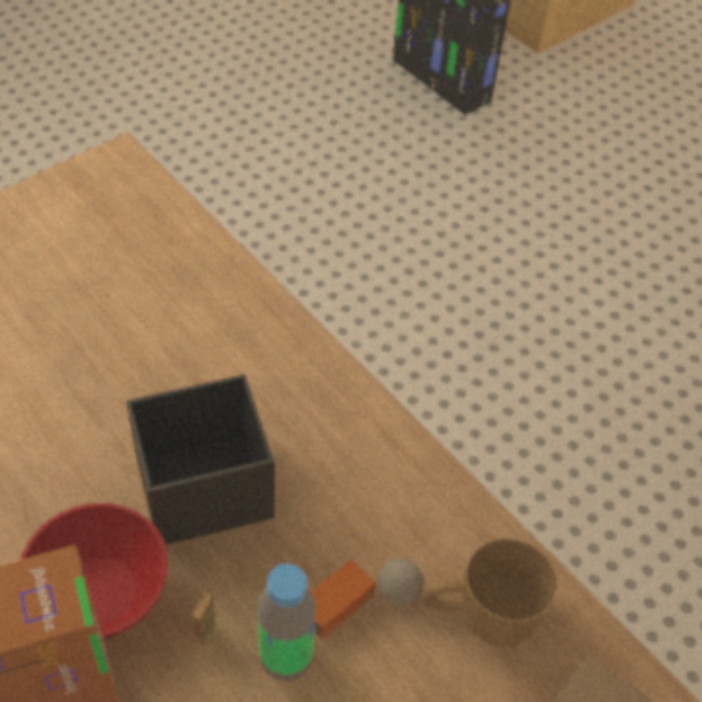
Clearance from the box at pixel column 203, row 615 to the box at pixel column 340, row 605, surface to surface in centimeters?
7.2 cm
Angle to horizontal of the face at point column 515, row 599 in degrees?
0 deg
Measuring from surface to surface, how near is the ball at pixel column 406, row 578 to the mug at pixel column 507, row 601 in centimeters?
0.7 cm
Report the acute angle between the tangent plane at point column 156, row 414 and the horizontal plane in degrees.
90 deg
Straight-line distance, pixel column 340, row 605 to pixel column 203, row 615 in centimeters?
11.9 cm
